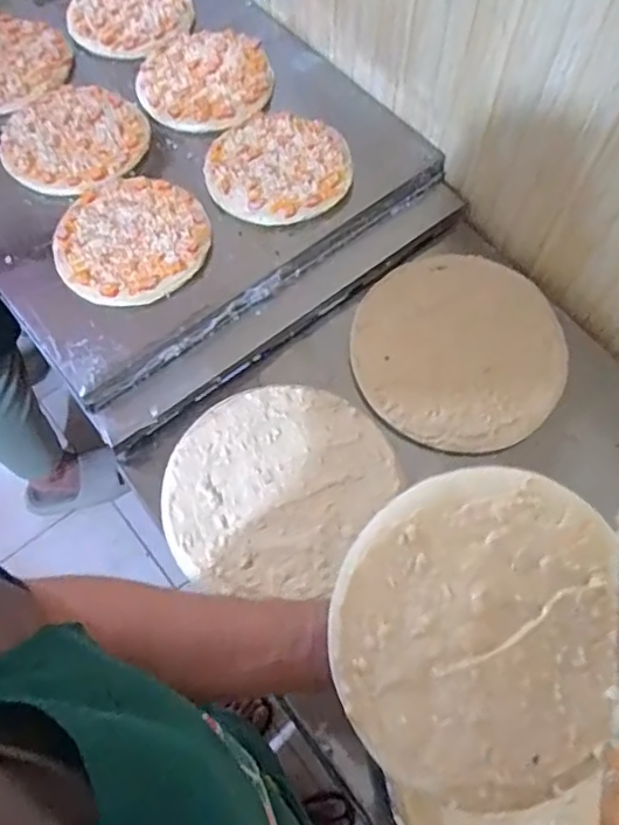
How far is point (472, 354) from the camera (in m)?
0.85
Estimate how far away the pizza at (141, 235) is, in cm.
84.3
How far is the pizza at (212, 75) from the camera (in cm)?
97.5
